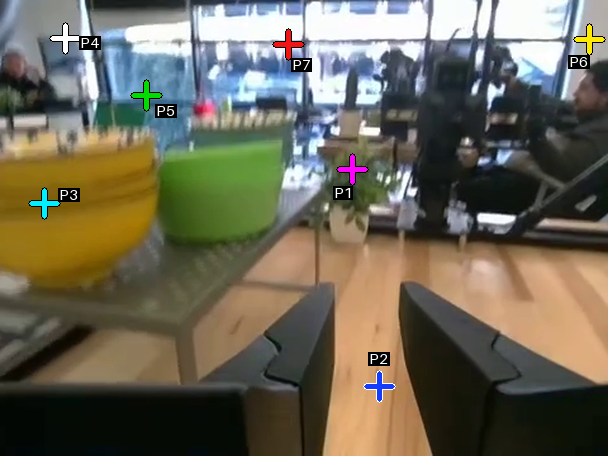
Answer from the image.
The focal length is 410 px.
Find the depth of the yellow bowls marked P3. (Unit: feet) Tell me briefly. 0.7ft.
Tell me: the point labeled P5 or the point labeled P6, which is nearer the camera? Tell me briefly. the point labeled P6
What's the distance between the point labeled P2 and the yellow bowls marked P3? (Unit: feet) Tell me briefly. I'd say 1.0ft.
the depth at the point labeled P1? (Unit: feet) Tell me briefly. 2.2ft.
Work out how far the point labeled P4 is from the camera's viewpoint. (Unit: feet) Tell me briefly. Around 13.2ft.
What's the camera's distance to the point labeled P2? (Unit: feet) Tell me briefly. Looks like 1.2ft.
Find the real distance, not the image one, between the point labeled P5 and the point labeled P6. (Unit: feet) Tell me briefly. It's about 13.2ft.
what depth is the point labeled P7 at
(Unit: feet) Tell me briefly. 12.4ft.
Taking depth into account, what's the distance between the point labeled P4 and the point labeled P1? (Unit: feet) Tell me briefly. Approximately 14.5ft.
